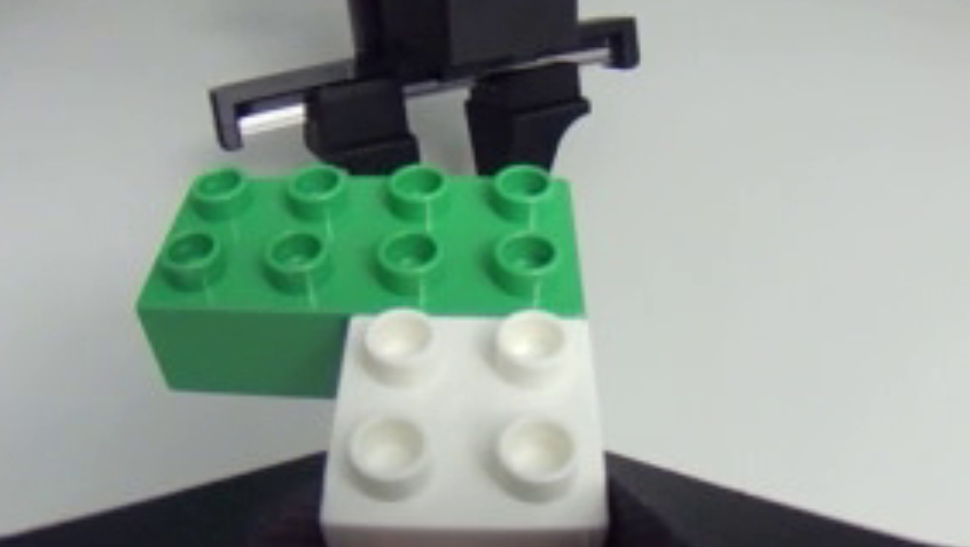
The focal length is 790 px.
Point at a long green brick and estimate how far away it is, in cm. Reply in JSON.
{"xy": [369, 270], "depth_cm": 11.2}
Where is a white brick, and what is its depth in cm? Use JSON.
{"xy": [462, 445], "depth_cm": 9.0}
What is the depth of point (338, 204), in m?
0.12
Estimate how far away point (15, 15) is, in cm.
44.1
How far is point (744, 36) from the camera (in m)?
0.49
